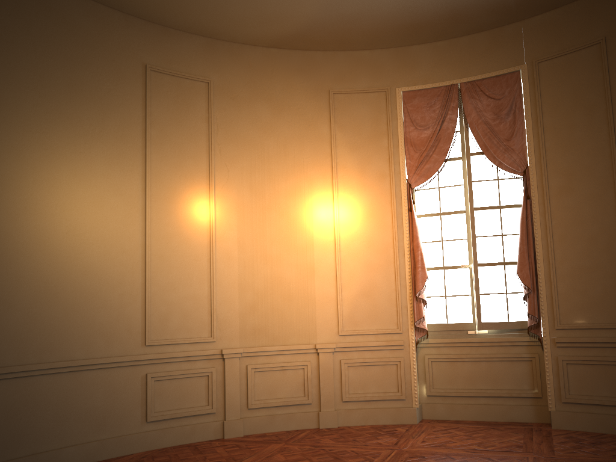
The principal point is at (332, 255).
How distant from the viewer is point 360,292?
5.93m

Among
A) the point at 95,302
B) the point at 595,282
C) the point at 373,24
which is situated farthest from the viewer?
the point at 373,24

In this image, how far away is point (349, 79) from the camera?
621 centimetres

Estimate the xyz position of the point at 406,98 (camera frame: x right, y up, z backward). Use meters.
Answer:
(0.85, 1.81, -6.14)

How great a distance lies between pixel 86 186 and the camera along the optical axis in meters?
4.87

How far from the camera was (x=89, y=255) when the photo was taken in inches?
190

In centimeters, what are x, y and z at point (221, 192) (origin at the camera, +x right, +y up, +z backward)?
(-119, 67, -570)

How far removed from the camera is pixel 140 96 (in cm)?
534

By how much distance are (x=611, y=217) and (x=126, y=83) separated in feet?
16.0

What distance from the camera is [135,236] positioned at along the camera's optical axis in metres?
5.14

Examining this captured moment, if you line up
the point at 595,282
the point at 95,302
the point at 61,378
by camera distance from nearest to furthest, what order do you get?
the point at 61,378 → the point at 95,302 → the point at 595,282

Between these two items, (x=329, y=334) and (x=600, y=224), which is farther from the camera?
(x=329, y=334)

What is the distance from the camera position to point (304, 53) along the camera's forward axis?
6.19 meters

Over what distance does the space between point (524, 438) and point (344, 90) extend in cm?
414

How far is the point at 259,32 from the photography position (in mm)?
5773

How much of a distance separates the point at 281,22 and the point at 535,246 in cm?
353

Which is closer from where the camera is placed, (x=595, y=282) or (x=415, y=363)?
(x=595, y=282)

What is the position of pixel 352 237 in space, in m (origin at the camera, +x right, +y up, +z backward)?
(0.22, 0.20, -6.00)

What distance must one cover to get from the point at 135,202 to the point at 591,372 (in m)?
4.69

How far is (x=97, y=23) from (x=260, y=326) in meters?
3.38

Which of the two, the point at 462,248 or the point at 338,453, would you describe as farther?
the point at 462,248

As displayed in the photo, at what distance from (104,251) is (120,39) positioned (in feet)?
6.95

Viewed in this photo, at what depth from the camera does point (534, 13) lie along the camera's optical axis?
5.61 m
